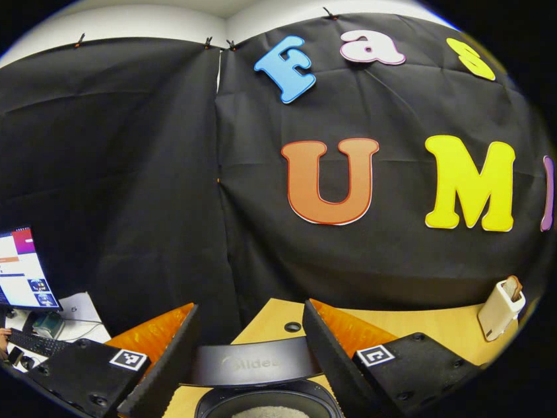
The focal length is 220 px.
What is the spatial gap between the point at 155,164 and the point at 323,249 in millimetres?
673

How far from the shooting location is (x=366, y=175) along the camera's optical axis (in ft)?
1.889

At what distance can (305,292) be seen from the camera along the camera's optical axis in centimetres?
72.5

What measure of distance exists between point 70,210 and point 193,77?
30.13 inches

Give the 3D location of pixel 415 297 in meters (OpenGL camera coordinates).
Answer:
(0.472, -0.321, -0.540)

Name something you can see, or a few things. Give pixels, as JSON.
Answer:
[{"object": "lit monitor", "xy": [7, 268]}]

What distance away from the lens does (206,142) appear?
76.5cm

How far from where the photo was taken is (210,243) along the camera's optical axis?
81.7cm

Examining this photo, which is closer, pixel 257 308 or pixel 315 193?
pixel 315 193

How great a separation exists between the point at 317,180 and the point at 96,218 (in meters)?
0.774

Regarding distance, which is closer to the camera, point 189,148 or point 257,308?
point 189,148

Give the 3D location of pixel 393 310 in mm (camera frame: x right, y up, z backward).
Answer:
(427, -396, -593)

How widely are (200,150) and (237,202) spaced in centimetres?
27.7

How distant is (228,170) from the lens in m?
0.781

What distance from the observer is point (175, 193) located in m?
0.714

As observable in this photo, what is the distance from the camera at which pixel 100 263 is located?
0.554m

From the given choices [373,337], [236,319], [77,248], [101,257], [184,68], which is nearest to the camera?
[373,337]

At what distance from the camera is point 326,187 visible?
0.646 meters
